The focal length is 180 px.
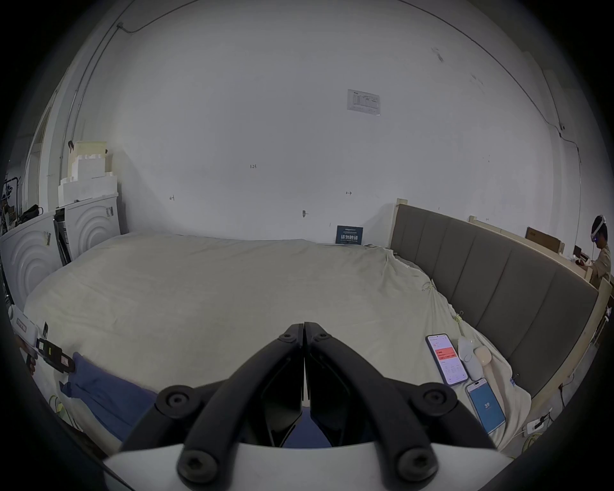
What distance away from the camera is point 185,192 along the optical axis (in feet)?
3.465

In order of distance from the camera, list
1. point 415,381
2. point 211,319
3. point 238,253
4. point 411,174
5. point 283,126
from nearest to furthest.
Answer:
point 415,381, point 211,319, point 238,253, point 283,126, point 411,174

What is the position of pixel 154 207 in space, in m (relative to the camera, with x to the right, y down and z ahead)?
(-1.192, -0.298, 1.074)

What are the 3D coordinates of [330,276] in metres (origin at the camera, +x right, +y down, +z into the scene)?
(0.092, 0.121, 0.705)

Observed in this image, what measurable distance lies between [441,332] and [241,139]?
1341 millimetres

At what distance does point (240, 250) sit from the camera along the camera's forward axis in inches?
35.84

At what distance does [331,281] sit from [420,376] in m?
0.449

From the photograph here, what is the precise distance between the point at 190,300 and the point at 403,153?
1.379 metres

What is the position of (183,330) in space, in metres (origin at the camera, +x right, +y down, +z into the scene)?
(-0.314, 0.215, 0.360)

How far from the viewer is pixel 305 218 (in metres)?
1.140

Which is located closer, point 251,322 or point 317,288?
point 251,322

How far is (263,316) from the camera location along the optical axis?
46.2 cm

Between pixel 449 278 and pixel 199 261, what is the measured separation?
1.037m

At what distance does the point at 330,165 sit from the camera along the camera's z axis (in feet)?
3.404

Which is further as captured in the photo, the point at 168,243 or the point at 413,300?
the point at 168,243

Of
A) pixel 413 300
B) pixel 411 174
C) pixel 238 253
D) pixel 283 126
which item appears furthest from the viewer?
pixel 411 174

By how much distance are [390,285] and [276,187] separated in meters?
0.845

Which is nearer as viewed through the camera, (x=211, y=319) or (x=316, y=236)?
(x=211, y=319)

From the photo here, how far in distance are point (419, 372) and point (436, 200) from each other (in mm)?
1241

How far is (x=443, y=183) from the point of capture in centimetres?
105.8

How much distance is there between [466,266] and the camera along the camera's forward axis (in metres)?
0.457

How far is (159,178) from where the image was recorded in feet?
3.305

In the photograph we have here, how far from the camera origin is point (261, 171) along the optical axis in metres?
1.040
